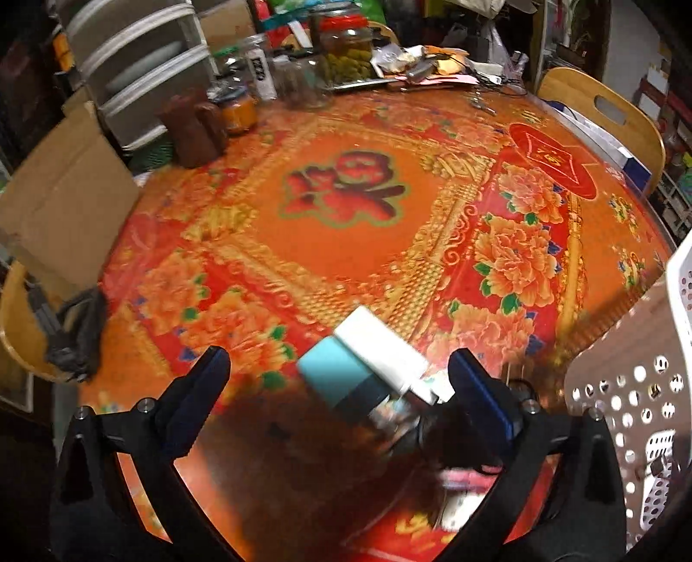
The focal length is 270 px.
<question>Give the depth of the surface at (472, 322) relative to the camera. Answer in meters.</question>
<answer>0.178</answer>
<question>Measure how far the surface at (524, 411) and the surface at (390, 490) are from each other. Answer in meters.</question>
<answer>0.119</answer>
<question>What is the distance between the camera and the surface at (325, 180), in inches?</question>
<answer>11.0</answer>
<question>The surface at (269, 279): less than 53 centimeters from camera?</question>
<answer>yes</answer>
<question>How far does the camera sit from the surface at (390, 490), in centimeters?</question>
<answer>12.7</answer>
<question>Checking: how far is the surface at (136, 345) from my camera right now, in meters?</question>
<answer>0.206</answer>
